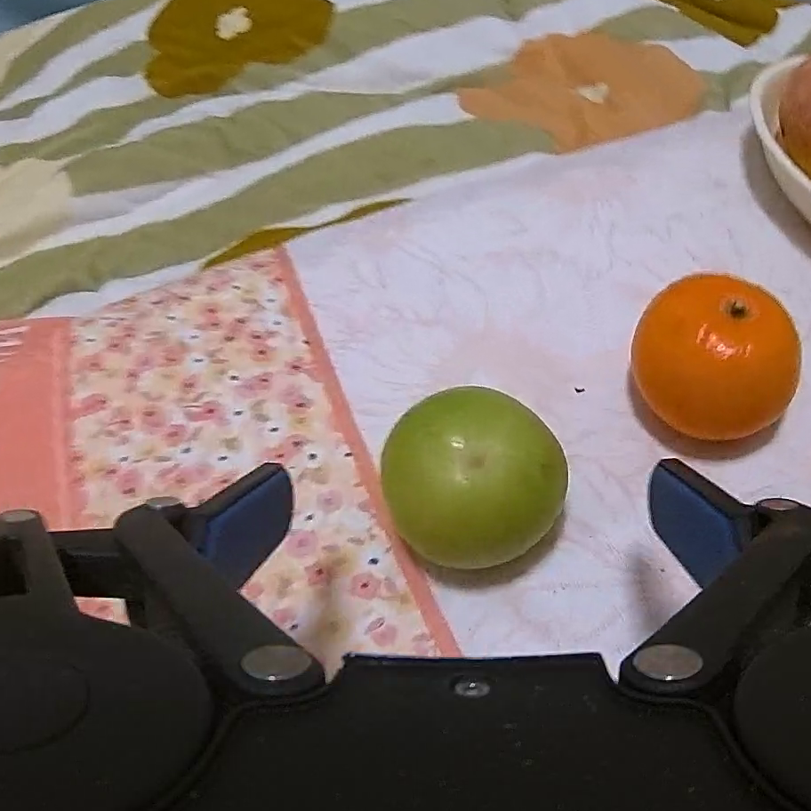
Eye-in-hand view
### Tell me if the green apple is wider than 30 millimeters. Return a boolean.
True

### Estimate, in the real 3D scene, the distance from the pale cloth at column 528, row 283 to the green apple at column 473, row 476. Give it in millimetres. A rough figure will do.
119 millimeters.

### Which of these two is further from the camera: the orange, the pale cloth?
The pale cloth.

